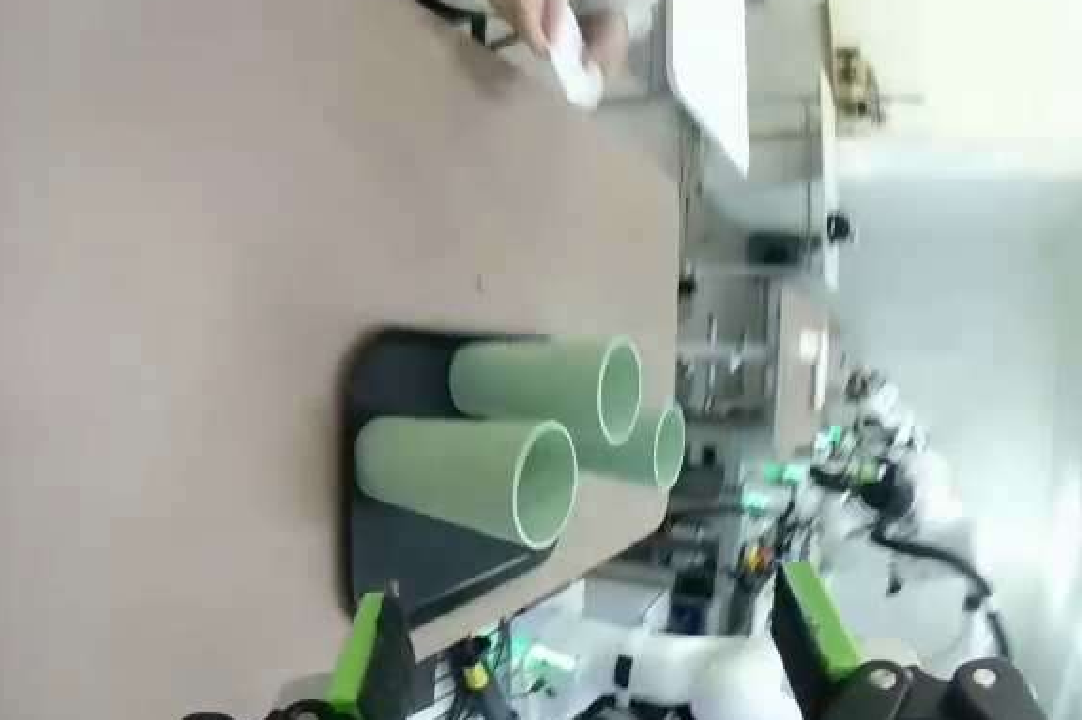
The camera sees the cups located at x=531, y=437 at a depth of 17.6 inches.
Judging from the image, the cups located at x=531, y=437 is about 6.7 inches long.
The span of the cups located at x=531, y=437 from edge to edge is 3.0 inches.
